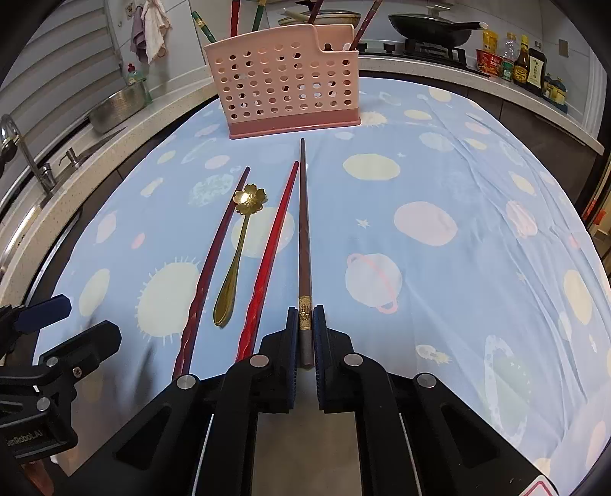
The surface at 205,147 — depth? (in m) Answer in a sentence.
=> Seen from the camera, the surface at 205,147 lies at a depth of 0.286m.
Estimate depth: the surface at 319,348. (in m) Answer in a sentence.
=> Looking through the camera, the surface at 319,348 is about 0.089m away.
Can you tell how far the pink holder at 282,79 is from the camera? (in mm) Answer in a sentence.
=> The pink holder at 282,79 has a depth from the camera of 225mm.
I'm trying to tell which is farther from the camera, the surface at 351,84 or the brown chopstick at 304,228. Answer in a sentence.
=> Comparing the surface at 351,84 with the brown chopstick at 304,228, the object at greater depth is the surface at 351,84.
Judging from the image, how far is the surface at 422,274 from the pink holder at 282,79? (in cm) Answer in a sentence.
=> The estimated distance from the pink holder at 282,79 to the surface at 422,274 is 26.0cm.
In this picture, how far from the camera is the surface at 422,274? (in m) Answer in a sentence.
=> The estimated depth of the surface at 422,274 from the camera is 0.133m.
